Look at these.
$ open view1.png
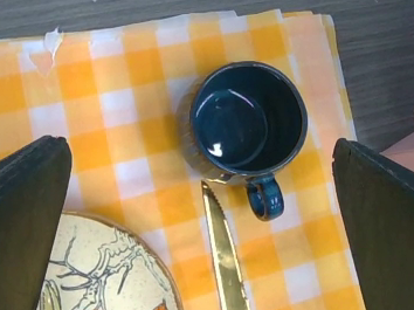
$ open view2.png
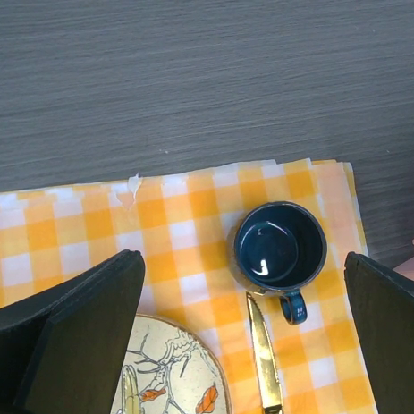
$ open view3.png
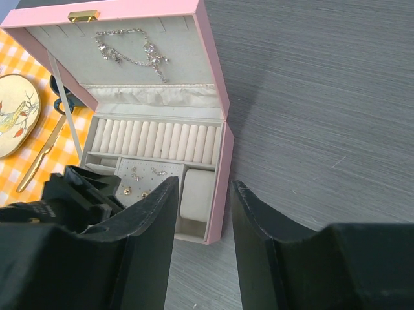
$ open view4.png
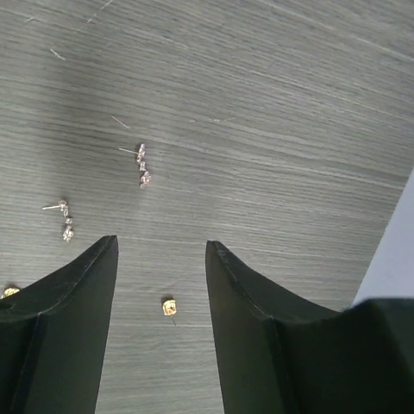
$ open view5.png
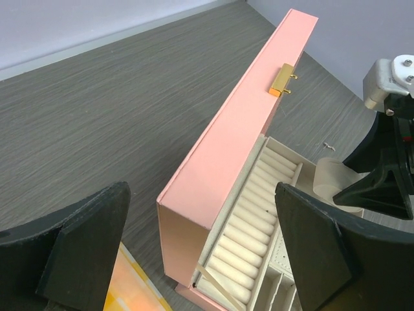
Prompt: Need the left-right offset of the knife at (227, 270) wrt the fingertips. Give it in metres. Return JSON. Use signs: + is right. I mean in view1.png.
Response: {"right_m": 0.016}

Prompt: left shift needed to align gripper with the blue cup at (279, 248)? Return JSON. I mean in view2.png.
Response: {"result": false}

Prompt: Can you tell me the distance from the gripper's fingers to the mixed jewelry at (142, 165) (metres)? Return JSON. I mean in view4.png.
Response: {"result_m": 0.071}

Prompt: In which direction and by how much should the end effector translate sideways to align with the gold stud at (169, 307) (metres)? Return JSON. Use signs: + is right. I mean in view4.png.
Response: {"right_m": 0.005}

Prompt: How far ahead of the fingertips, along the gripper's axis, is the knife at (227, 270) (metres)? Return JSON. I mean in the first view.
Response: {"result_m": 0.028}

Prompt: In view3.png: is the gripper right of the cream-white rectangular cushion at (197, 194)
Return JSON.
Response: {"result": true}

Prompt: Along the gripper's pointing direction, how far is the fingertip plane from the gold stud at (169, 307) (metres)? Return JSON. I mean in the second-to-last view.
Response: {"result_m": 0.020}

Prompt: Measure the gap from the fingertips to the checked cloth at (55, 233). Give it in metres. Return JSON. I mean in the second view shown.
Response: {"result_m": 0.246}

